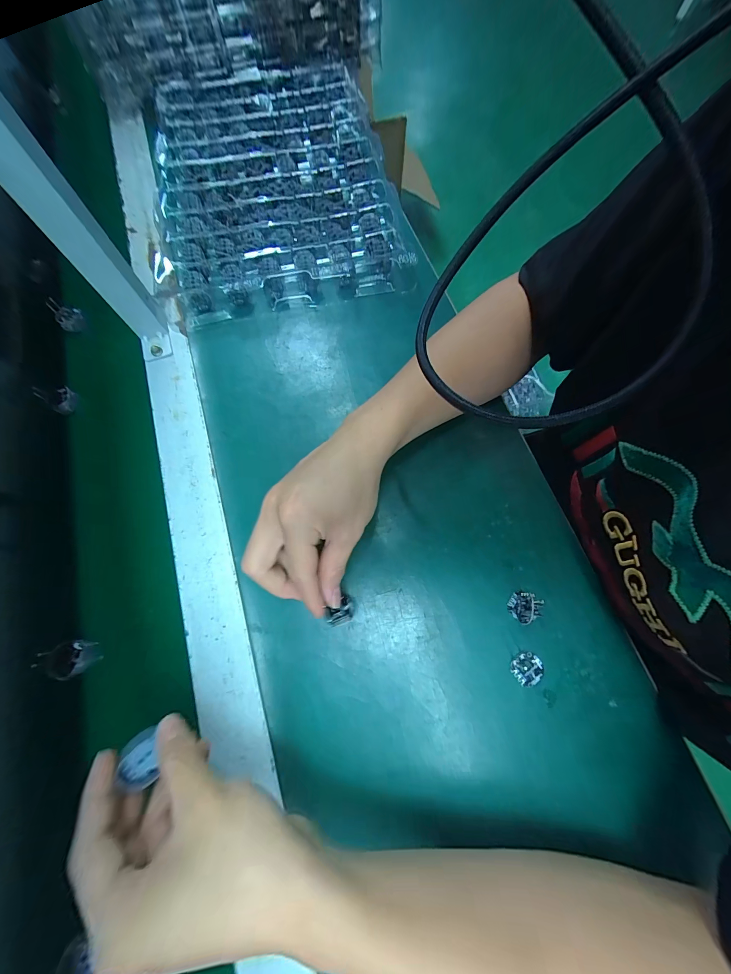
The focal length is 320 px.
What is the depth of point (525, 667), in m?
0.259
